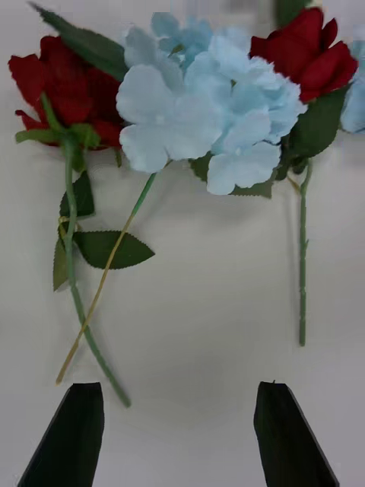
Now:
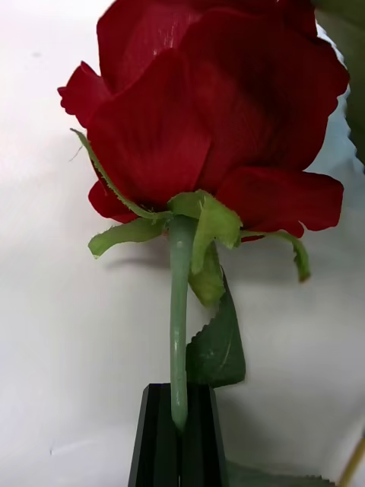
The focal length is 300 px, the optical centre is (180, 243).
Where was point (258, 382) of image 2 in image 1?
[114, 216]
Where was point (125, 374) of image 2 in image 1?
[47, 220]
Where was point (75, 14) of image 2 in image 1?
out of view
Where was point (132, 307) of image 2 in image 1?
[45, 187]
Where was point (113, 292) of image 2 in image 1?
[34, 181]
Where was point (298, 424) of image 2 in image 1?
[135, 232]
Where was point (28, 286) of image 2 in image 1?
out of view
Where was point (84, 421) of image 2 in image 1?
[31, 244]
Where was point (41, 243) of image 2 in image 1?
out of view
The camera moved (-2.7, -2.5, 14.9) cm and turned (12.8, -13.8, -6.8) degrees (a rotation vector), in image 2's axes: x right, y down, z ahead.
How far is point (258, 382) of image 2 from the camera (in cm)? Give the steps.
Same point in image 1: (114, 216)
Lens distortion: small
Without the rotation = (114, 216) rotated by (-12.8, 13.8, 6.8) degrees = (187, 280)
Shift in y = 280 - 382 = -102 px
Pixels from centre = 280 - 243 = 37 px
Depth = (focal length * move down - pixels from centre * move ahead) / shift = (300 * (-2.5) - 37 * 14.9) / (-102) = (-750 - 551.3) / (-102) = -1301.3 / (-102) = 12.8 cm
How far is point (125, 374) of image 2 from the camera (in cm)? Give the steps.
Same point in image 1: (47, 220)
Lens distortion: small
Without the rotation = (47, 220) rotated by (-12.8, 13.8, 6.8) degrees = (126, 276)
Shift in y = 276 - 374 = -98 px
Pixels from centre = 276 - 243 = 33 px
Depth = (focal length * move down - pixels from centre * move ahead) / shift = (300 * (-2.5) - 33 * 14.9) / (-98) = (-750 - 491.7) / (-98) = -1241.7 / (-98) = 12.7 cm
